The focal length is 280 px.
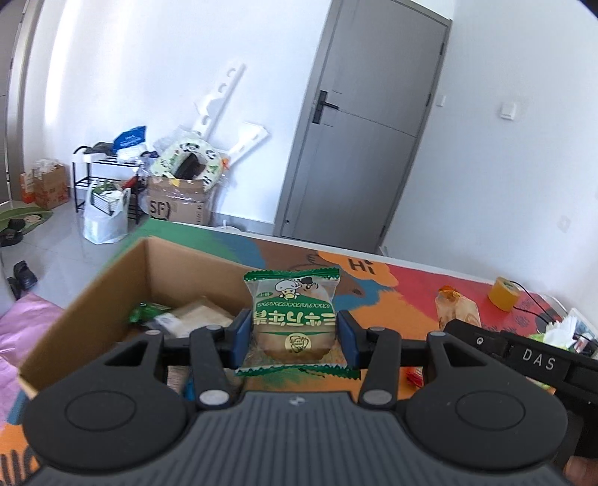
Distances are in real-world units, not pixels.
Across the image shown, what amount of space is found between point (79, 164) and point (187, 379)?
218.5 cm

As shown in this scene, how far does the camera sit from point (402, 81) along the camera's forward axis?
154.2cm

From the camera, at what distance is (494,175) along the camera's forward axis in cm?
101.9

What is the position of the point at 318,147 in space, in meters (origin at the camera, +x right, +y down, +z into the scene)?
(0.142, -0.683, 1.761)

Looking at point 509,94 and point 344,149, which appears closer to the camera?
point 509,94

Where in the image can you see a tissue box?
(569, 328)

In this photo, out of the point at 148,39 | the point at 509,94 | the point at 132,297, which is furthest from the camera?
the point at 148,39

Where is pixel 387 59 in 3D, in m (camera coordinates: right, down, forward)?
(0.601, -1.265, 1.465)

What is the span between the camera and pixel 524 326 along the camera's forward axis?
0.472 metres

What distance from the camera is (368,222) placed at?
2.056 m

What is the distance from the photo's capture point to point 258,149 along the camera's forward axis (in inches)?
68.65

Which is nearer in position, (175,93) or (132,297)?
(132,297)

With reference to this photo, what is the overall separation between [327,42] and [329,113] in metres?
0.500

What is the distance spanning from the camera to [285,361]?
125mm

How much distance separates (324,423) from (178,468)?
0.032 meters

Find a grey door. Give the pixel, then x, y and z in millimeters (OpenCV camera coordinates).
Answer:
(358, 150), at (422, -678, 1783)

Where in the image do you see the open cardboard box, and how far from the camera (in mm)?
(113, 276), 214 mm

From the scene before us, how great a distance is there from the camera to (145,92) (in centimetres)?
147.5

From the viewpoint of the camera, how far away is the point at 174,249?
26.3cm

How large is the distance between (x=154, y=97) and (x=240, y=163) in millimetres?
789

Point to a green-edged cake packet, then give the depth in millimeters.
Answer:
[292, 318], 138 millimeters
